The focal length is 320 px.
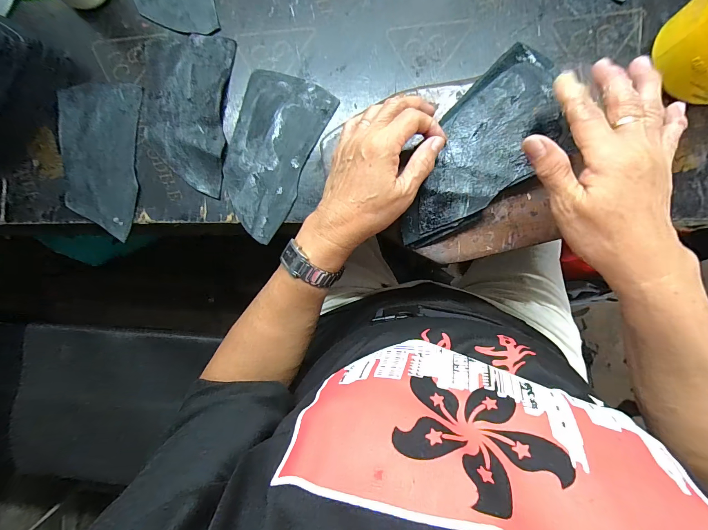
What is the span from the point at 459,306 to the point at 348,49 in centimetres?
30.1

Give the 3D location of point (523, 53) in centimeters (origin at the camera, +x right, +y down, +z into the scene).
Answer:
(15.6, -19.5, 29.5)

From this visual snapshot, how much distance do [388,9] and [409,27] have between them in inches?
1.13

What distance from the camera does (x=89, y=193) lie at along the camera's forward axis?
341mm

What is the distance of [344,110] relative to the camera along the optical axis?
0.338 meters

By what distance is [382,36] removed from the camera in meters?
0.338

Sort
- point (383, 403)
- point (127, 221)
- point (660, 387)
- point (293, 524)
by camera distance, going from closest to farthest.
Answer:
point (293, 524), point (383, 403), point (660, 387), point (127, 221)

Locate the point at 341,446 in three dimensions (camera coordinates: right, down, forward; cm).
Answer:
(-0.7, 9.9, 17.5)

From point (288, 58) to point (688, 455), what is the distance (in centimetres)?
49.0

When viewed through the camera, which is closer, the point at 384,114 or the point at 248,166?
the point at 384,114

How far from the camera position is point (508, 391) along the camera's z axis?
204mm

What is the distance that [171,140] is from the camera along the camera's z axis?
338 millimetres

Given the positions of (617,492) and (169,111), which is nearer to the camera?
(617,492)

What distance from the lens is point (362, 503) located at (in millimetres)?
154

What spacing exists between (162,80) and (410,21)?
0.887 ft

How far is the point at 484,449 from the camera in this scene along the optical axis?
17.5 cm

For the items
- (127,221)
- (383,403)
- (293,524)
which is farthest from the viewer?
(127,221)

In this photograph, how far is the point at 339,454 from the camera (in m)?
0.172

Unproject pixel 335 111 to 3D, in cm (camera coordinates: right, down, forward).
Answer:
(-1.9, -16.2, 33.9)

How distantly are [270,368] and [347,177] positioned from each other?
0.187m

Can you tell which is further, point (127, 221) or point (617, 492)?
point (127, 221)

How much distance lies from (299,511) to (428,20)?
42.7 centimetres

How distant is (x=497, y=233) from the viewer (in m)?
0.305
